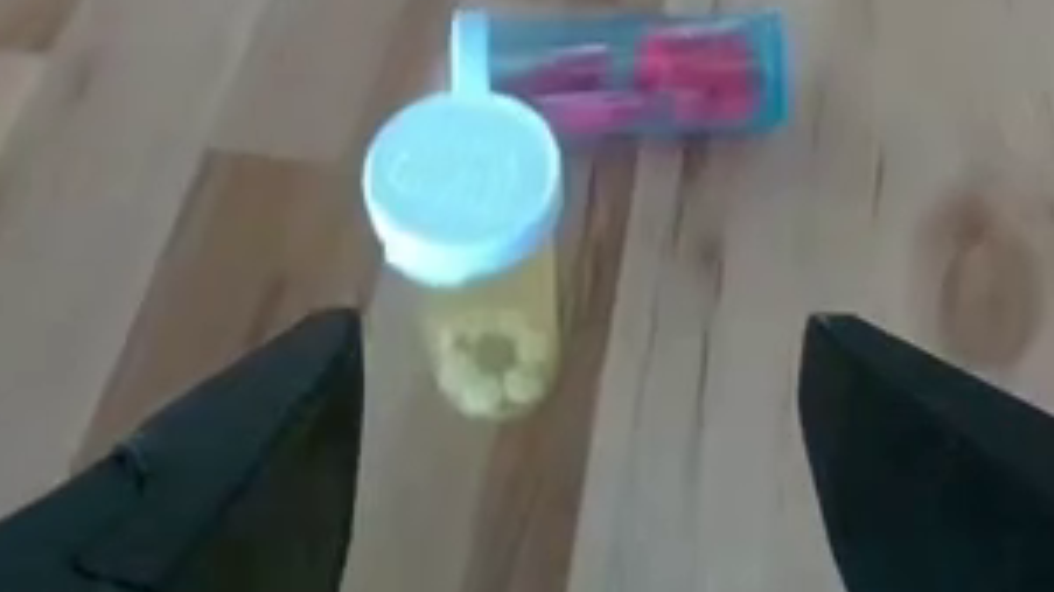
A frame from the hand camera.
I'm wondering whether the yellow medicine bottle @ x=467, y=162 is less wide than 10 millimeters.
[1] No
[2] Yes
1
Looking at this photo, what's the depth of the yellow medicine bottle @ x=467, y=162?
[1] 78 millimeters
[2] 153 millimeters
2
